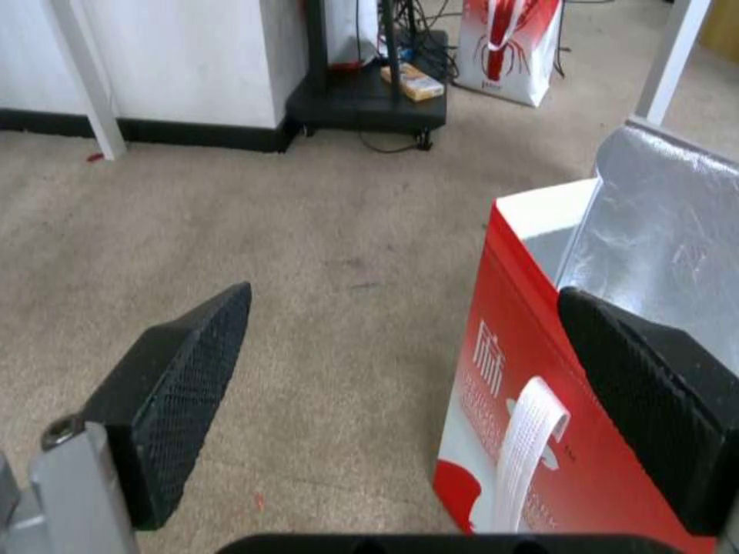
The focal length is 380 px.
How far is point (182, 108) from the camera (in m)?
0.933
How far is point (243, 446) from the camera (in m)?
0.450
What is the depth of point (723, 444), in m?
0.068
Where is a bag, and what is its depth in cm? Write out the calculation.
Position in the image: (506, 51)
Endpoints: (460, 40), (554, 54)
Apparent span = √((554 − 460)² + (54 − 40)²) = 95 px
True span ≈ 29.4 cm
Distance = focal length × true span / apparent span = 380 × 29.4 / 95 = 117.6 cm
